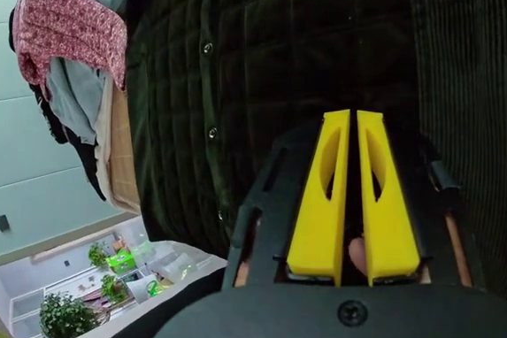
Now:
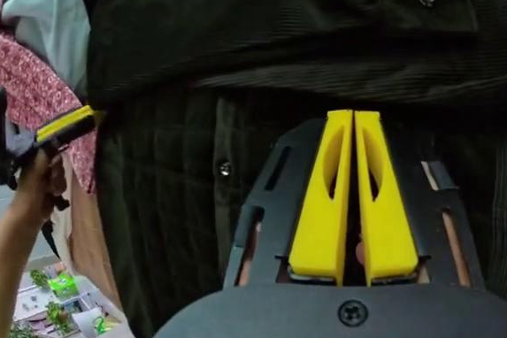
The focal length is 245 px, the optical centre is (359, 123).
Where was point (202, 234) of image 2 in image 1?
[192, 39]
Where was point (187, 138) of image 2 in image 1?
out of view
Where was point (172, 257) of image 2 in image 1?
[172, 86]
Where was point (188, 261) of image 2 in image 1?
[182, 78]
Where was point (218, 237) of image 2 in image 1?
[201, 27]
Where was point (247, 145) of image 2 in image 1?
out of view
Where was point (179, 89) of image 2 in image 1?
out of view
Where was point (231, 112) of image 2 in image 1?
out of view
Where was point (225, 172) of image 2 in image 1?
out of view
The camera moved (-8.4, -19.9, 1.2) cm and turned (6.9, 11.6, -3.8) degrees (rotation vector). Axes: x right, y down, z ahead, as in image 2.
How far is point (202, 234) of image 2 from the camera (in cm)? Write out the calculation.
Same point in image 1: (192, 39)
Lens distortion: too large to triangulate
Depth ≈ 20.2 cm
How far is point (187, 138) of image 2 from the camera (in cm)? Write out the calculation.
Same point in image 1: out of view, so can't triangulate
Depth ≈ 20.5 cm
